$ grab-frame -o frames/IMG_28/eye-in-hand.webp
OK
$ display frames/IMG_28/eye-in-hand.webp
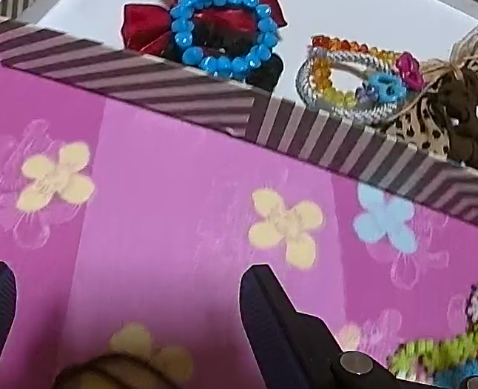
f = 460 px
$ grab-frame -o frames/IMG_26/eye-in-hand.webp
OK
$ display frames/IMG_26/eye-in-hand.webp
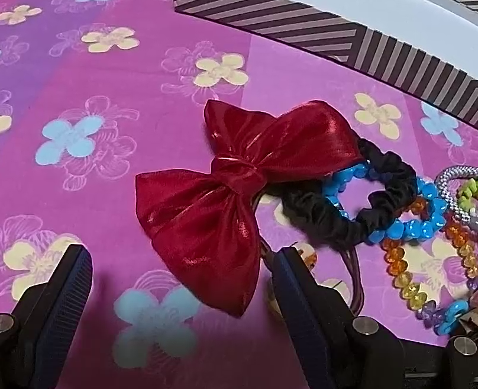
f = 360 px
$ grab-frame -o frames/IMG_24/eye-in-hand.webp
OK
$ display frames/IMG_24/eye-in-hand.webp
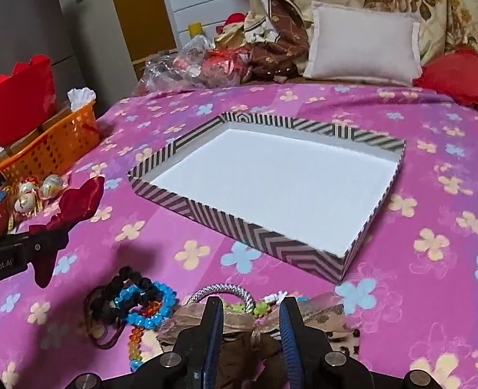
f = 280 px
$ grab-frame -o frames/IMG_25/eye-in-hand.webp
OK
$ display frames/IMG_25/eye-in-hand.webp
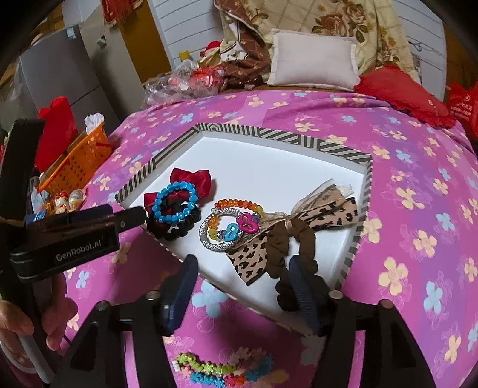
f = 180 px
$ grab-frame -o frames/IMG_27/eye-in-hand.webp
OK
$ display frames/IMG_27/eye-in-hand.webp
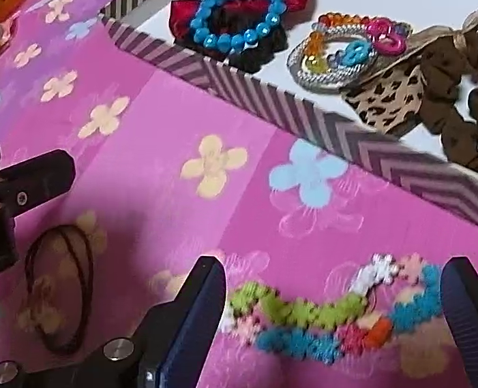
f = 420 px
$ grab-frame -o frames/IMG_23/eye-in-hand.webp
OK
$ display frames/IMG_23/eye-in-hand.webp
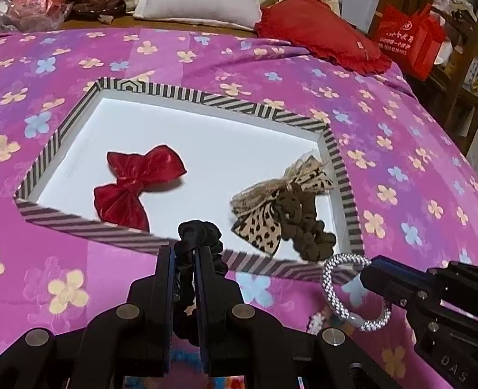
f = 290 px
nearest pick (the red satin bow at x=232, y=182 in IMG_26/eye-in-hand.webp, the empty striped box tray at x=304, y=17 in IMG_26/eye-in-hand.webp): red satin bow
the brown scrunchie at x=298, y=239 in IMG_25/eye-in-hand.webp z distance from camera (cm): 16.0
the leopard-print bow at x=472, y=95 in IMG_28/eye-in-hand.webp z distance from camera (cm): 23.8
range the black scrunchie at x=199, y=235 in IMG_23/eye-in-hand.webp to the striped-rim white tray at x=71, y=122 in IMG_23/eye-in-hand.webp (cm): 25.7
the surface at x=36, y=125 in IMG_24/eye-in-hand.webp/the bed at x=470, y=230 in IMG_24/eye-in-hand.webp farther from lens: surface at x=36, y=125 in IMG_24/eye-in-hand.webp
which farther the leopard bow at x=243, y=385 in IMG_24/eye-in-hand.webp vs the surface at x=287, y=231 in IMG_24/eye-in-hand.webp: surface at x=287, y=231 in IMG_24/eye-in-hand.webp
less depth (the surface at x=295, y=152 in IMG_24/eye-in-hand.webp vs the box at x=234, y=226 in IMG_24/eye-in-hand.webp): box at x=234, y=226 in IMG_24/eye-in-hand.webp
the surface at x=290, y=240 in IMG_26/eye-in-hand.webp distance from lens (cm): 16.5
